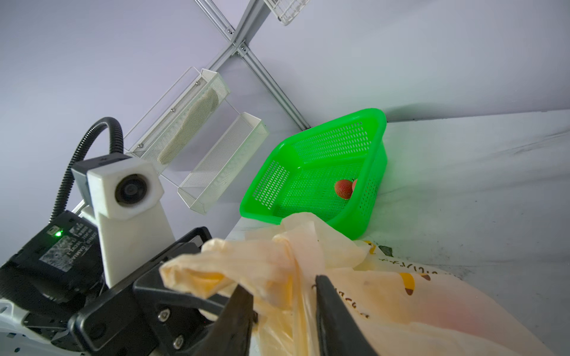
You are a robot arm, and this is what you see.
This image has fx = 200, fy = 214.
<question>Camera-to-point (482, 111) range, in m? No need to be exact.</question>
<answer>0.35</answer>
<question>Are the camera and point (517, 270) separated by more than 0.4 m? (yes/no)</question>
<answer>no</answer>
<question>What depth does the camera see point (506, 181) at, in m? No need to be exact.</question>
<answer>0.26</answer>
